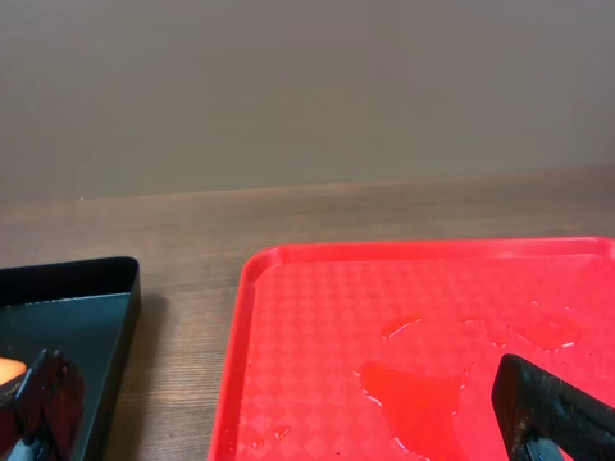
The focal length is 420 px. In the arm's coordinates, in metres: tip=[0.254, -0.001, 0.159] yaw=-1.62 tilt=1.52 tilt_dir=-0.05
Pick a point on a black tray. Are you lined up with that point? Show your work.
Black tray: pixel (54, 306)
Spot straight below the gripper: below the picture
Error right in the picture ~ -0.227 m
Error up in the picture ~ 0.240 m
Picture right, in the arm's axes = (cos(yaw), sin(yaw)) = (cos(-1.62), sin(-1.62)) = (-0.049, -0.999)
Picture up, in the arm's axes = (-sin(yaw), cos(yaw)) = (0.999, -0.049)
Move = error right * picture right + error up * picture up = -0.227 * (-0.049, -0.999) + 0.240 * (0.999, -0.049) = (0.251, 0.215) m
Target = tip + move = (0.254, -0.001) + (0.251, 0.215) = (0.505, 0.214) m
Length of the move = sqrt(0.251**2 + 0.215**2) = 0.330 m
Lined up (within 0.02 m)? 0.330 >= 0.02, so no
